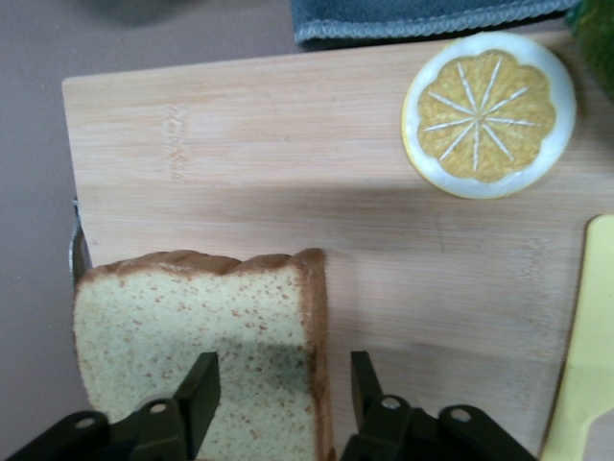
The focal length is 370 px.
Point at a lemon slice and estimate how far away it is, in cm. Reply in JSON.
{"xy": [489, 108], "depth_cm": 13.3}
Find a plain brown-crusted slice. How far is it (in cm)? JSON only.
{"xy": [156, 309], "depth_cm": 18.2}
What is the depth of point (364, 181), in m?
0.156
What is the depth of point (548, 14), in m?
0.135
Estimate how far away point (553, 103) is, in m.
0.127
